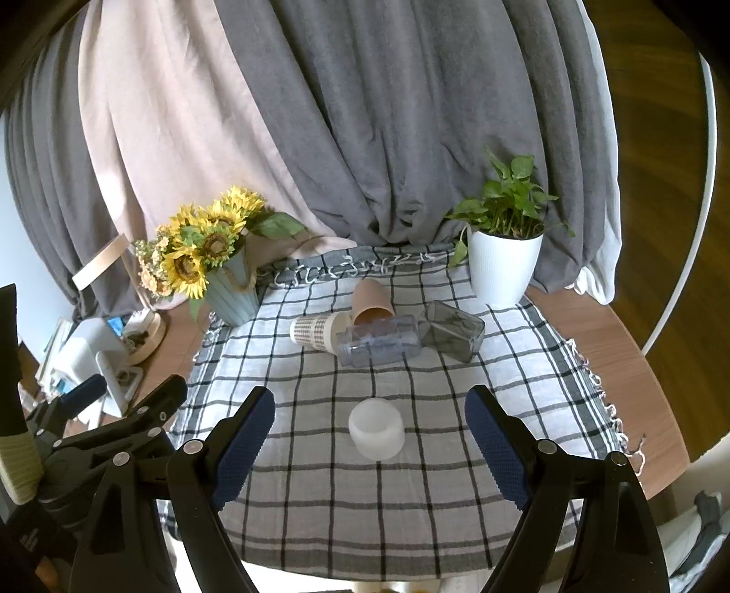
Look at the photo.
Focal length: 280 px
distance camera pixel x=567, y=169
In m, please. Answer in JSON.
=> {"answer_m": 0.339}
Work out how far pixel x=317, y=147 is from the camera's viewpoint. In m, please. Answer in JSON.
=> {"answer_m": 0.452}
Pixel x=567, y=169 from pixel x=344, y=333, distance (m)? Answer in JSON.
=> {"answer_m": 0.470}
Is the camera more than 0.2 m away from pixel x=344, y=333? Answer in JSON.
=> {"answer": true}
